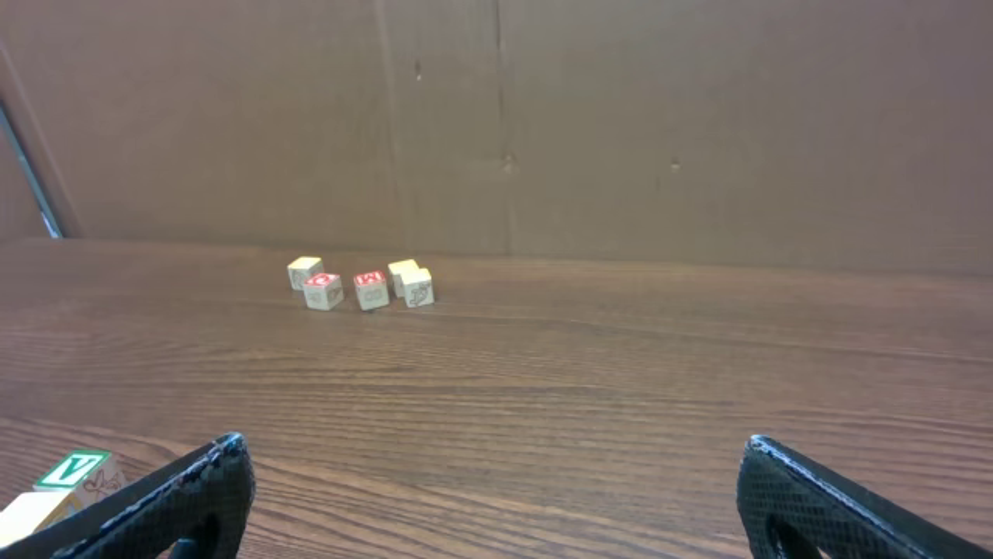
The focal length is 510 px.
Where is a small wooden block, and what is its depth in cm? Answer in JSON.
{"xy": [321, 288], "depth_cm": 54.2}
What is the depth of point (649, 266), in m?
0.603
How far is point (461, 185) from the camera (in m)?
0.638
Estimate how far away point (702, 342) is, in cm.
45.0
